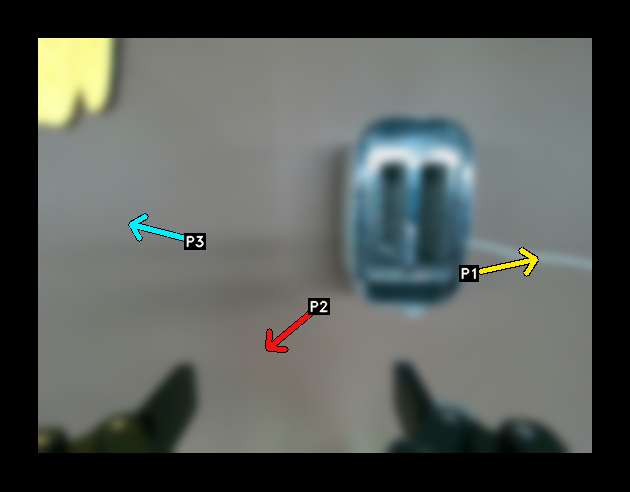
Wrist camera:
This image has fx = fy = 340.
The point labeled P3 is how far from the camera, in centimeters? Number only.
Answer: 61.3
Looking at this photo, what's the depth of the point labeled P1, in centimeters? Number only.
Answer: 61.9
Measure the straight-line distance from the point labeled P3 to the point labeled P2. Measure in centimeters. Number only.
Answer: 34.7
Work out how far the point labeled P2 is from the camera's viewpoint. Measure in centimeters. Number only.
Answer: 64.7
